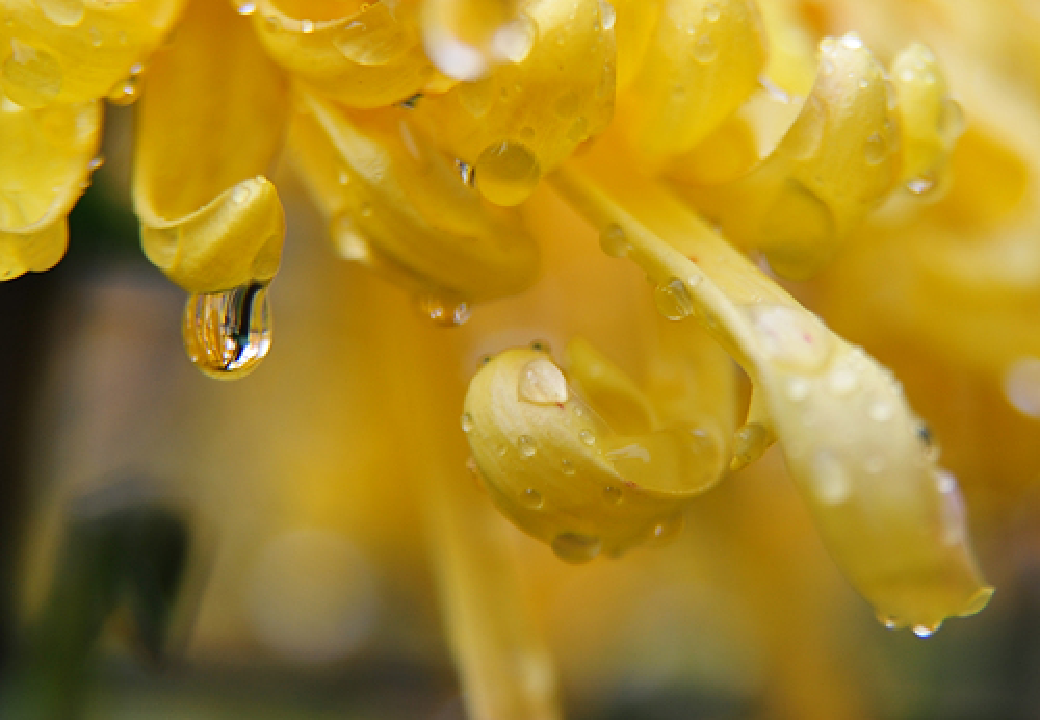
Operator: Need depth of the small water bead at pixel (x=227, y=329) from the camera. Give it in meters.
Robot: ~0.075 m
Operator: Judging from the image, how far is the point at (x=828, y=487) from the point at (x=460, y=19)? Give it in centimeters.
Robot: ~2.4 cm
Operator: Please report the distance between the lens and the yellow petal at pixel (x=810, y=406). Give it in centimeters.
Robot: ~6.3 cm
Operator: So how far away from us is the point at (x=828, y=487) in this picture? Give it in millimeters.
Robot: ~62 mm
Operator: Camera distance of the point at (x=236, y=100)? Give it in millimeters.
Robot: ~77 mm
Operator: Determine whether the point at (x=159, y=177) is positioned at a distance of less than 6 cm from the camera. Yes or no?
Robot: No
